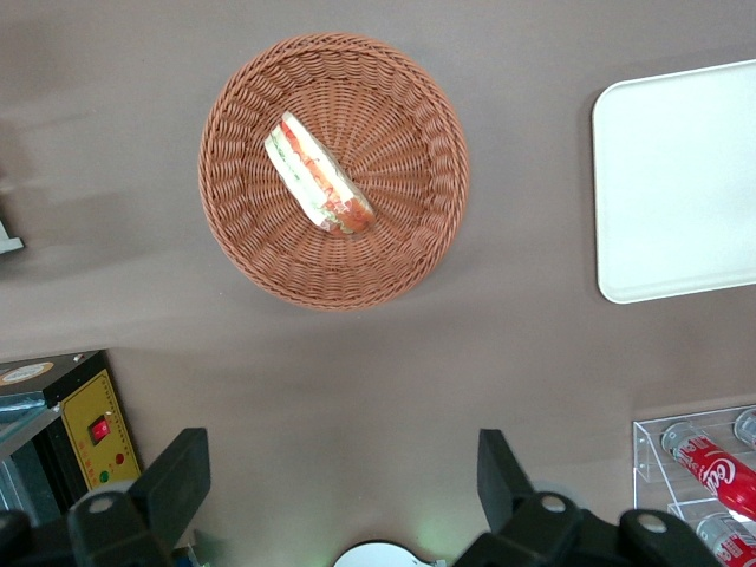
Along whichever side is longest, how long is the sandwich? Tell me briefly.

Around 146mm long.

which is nearer, the sandwich or the basket
Tell me briefly.

the sandwich

So how far away from us is the tray in this picture? Tell me briefly.

Roughly 549mm from the viewpoint.

Does the basket measure wider than 100mm across? Answer yes or no.

yes

